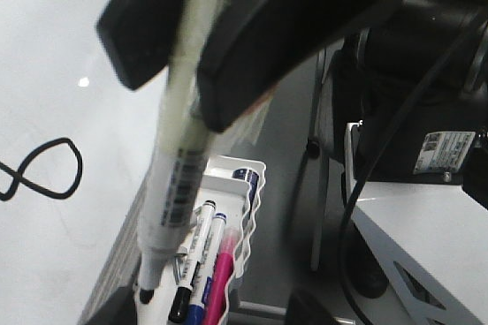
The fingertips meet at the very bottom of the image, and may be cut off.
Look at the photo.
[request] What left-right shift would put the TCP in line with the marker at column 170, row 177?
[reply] 0.4in to the left.
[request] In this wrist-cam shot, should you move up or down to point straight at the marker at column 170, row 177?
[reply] Up.
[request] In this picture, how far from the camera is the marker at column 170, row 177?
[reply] 4.5in.
